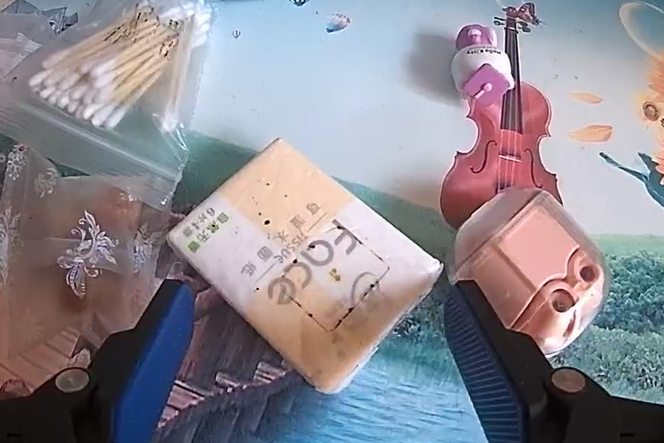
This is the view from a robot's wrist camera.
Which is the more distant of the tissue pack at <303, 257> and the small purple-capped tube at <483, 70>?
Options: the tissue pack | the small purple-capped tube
the small purple-capped tube

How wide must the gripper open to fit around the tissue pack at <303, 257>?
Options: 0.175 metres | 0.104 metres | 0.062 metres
0.062 metres

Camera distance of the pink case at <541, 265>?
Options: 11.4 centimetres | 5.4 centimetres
11.4 centimetres

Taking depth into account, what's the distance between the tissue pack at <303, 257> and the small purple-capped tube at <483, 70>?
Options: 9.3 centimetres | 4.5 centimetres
9.3 centimetres

